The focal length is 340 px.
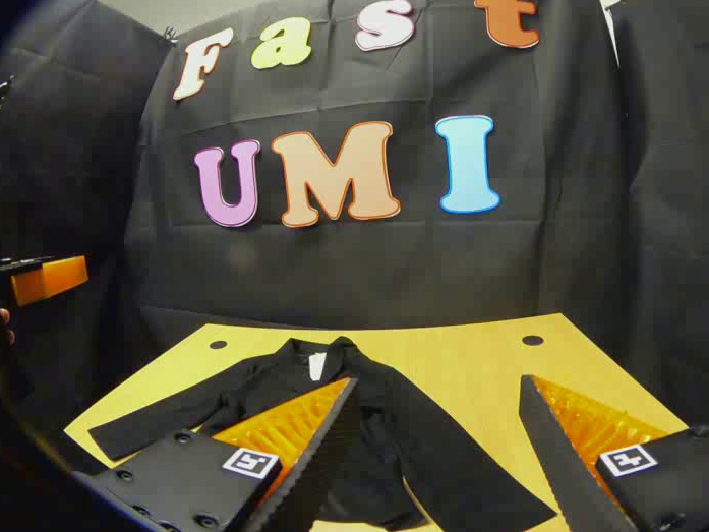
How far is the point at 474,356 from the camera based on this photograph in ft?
2.281

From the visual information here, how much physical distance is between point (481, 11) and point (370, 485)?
53.35 inches

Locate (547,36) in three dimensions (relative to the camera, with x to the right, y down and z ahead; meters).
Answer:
(0.543, -0.831, 0.684)

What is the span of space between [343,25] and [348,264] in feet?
3.004

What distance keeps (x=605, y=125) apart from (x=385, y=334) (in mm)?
964

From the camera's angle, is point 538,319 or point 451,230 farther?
point 451,230

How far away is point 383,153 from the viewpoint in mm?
925

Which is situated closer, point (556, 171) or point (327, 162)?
point (556, 171)

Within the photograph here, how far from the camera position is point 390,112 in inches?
35.05

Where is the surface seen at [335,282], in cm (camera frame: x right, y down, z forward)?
(-6.1, 5.6, 105.1)

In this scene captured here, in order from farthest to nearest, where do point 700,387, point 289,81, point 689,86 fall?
1. point 289,81
2. point 700,387
3. point 689,86

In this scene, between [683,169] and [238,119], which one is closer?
[683,169]

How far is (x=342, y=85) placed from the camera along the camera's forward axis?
917 millimetres

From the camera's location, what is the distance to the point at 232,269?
1141 millimetres

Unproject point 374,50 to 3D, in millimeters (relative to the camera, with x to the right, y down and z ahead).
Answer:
(17, -766, 860)

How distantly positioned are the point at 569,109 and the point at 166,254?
60.79 inches

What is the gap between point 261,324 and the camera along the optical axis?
3.796ft

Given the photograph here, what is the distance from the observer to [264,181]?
103.8 cm

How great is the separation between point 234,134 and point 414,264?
79.2 cm

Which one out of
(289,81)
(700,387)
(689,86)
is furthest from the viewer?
(289,81)

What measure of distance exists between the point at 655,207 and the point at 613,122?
325 millimetres

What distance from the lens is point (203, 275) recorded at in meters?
1.185

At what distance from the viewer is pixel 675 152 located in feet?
1.802
